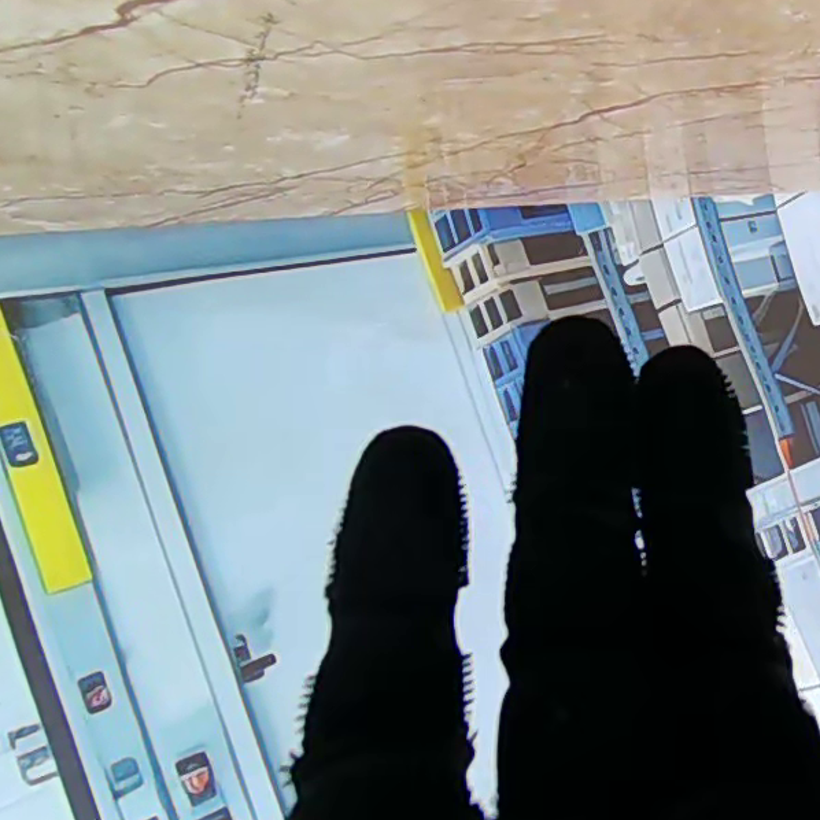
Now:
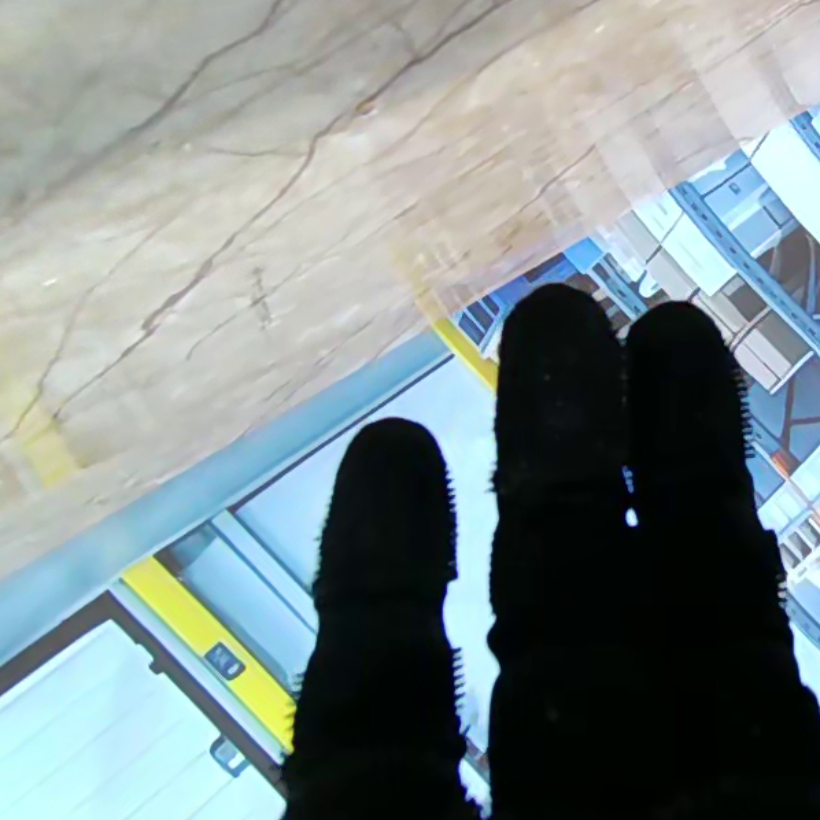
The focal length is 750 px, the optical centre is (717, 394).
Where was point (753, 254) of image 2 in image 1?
[744, 293]
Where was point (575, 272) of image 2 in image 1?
[571, 230]
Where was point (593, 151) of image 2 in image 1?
[646, 103]
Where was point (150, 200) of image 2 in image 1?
out of view
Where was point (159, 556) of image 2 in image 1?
[5, 303]
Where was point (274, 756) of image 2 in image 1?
[23, 568]
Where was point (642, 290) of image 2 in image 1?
[627, 275]
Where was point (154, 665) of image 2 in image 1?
out of view
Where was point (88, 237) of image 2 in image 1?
out of view
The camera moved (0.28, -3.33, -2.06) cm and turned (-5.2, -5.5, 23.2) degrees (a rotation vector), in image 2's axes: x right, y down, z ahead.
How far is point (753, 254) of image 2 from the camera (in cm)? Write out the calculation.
Same point in image 1: (744, 293)
Lens distortion: small
Without the rotation = (744, 293) rotated by (5.2, 5.5, -23.2) degrees = (759, 207)
Disparity in y = 207 - 254 = -47 px
Pixels from centre = 207 - 394 = -187 px
Depth = (focal length · move down - pixels from centre · move ahead) / disparity = (750 · (-3.33) - (-187) · (-2.06)) / (-47) = (-2497.5 - 385.22) / (-47) = -2882.72 / (-47) = 61.3 cm
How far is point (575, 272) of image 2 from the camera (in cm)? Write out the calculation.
Same point in image 1: (571, 230)
Lens distortion: small
Without the rotation = (571, 230) rotated by (5.2, 5.5, -23.2) degrees = (574, 220)
Disparity in y = 220 - 272 = -52 px
Pixels from centre = 220 - 394 = -174 px
Depth = (focal length · move down - pixels from centre · move ahead) / disparity = (750 · (-3.33) - (-174) · (-2.06)) / (-52) = (-2497.5 - 358.44) / (-52) = -2855.94 / (-52) = 54.9 cm
